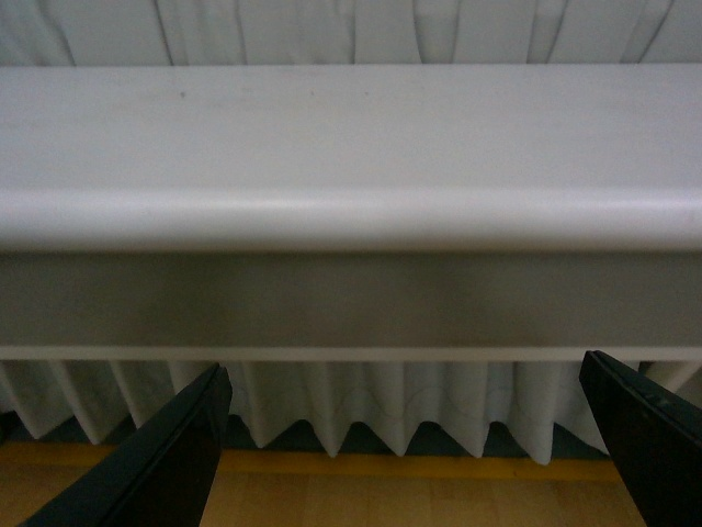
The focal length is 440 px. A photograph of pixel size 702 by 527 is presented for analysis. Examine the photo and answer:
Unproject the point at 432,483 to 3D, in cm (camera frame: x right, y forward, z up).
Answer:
(15.2, 81.4, -40.2)

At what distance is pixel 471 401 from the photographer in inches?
31.46

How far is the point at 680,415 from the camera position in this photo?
0.074m

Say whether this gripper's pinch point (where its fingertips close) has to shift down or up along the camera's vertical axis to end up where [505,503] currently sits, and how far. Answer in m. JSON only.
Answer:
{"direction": "down", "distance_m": 0.403}

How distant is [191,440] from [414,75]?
19.75 inches

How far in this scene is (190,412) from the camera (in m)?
0.081

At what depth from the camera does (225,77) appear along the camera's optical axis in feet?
1.643

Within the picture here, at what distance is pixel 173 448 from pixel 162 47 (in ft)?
1.709

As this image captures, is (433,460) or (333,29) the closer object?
(333,29)

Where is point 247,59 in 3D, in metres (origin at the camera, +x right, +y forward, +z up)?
(-0.120, 0.499, 0.240)

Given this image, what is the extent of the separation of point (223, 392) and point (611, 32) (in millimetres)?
582

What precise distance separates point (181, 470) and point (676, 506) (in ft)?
0.283

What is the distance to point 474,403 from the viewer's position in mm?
796

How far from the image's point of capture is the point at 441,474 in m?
0.824

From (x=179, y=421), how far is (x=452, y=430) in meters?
0.854

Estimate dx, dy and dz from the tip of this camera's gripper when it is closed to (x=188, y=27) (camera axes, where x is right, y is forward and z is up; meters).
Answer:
(-0.187, 0.375, 0.287)

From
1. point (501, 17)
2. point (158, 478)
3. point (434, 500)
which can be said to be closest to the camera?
point (158, 478)

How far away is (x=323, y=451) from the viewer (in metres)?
0.852

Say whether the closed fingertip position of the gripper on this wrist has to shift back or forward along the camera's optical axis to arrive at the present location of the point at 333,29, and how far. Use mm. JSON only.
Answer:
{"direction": "forward", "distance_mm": 368}

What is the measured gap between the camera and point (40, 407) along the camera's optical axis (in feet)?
2.729

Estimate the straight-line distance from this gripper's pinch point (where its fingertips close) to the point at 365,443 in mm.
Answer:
827

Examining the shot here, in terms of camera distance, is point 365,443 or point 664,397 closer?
point 664,397

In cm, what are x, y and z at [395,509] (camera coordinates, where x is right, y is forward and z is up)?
(7.9, 78.1, -43.4)

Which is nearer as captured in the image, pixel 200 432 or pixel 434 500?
pixel 200 432

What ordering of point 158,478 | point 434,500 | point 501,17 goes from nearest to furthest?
point 158,478, point 501,17, point 434,500

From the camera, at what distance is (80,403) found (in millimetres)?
801

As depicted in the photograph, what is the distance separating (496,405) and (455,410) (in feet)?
0.260
